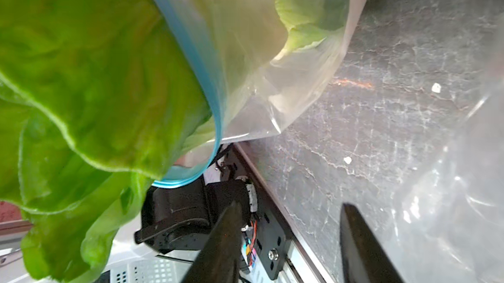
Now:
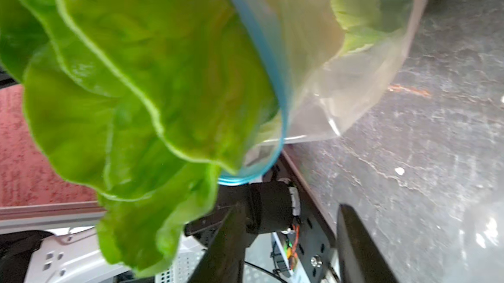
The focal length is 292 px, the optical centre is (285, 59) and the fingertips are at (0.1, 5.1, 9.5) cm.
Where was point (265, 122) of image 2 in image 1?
[202, 124]
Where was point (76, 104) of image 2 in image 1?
out of view
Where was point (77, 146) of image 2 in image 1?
out of view
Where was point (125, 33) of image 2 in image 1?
[28, 46]
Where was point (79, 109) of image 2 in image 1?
out of view
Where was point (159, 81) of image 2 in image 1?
[67, 94]
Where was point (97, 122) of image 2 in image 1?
[14, 129]
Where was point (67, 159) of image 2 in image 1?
out of view
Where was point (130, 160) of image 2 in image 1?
[45, 173]
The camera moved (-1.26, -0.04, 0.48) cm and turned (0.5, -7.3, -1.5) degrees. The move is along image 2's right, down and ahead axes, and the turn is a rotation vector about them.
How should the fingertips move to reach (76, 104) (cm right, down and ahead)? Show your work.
Same point in image 1: out of view, so can't triangulate
Estimated depth ≈ 9.4 cm
Right of the camera = (x − centre x) × depth ÷ focal length = (76 − 285) × 9.4 ÷ 292 = -6.7 cm
Down from the camera = (y − centre y) × depth ÷ focal length = (104 − 59) × 9.4 ÷ 292 = 1.4 cm
Offset = (right, down, depth) − fingertips = (-6.7, 1.4, 9.4) − (0.1, 5.1, 9.5) = (-6.8, -3.7, -0.1) cm
Between the fingers? no
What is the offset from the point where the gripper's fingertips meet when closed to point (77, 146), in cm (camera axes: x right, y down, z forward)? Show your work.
Same point in image 1: out of view, so can't triangulate
Estimated depth ≈ 9.5 cm
Right of the camera = (x − centre x) × depth ÷ focal length = (77 − 285) × 9.5 ÷ 292 = -6.8 cm
Down from the camera = (y − centre y) × depth ÷ focal length = (146 − 59) × 9.5 ÷ 292 = 2.8 cm
Offset = (right, down, depth) − fingertips = (-6.8, 2.8, 9.5) − (0.1, 5.1, 9.5) = (-6.9, -2.3, 0.0) cm
Between the fingers? no
